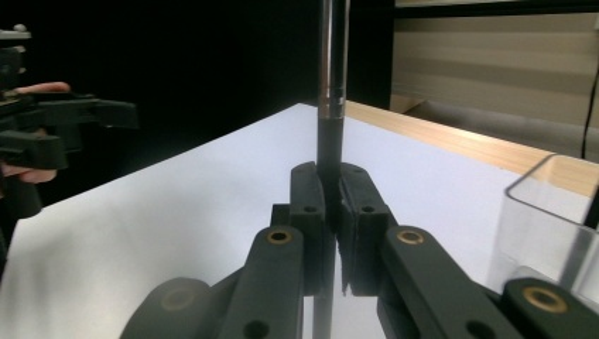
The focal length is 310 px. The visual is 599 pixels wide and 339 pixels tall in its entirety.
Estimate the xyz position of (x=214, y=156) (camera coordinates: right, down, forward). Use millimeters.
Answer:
(-136, -20, 492)

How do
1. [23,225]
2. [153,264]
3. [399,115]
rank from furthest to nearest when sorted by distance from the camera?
[399,115]
[23,225]
[153,264]

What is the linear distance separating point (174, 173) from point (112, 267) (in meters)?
0.178

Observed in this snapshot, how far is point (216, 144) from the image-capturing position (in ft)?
1.733

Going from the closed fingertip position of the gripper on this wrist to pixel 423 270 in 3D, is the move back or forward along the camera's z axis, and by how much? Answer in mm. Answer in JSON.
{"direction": "back", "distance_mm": 54}

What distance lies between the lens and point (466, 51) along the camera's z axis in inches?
52.59

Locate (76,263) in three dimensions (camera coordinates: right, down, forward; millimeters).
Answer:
(-239, 102, 328)

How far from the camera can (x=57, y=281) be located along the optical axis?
310mm

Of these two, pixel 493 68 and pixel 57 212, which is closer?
pixel 57 212

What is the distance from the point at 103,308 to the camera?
0.893ft

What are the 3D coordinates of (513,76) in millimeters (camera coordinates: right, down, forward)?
(872, -373, 1238)

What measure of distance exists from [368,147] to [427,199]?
133mm

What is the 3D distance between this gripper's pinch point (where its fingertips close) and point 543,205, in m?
0.171

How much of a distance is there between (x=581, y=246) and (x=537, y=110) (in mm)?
1390

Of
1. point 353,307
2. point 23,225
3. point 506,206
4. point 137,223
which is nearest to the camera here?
point 506,206

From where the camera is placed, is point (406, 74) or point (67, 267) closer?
point (67, 267)

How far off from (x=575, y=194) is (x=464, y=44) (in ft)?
4.560

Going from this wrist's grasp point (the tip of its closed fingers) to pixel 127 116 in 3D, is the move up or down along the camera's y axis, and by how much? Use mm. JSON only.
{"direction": "up", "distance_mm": 57}

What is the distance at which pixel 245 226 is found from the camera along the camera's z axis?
0.334m

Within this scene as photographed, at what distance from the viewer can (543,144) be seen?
1.418 metres

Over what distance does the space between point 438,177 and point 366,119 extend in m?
0.240

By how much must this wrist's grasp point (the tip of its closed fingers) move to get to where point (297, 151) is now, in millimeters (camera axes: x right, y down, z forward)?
(-11, -32, 345)

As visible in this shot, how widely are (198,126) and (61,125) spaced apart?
1.826ft

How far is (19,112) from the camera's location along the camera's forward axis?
25.7 centimetres

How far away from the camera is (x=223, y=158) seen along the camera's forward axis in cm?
47.9

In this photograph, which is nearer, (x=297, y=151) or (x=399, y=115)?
(x=297, y=151)

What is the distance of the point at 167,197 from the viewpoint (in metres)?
0.411
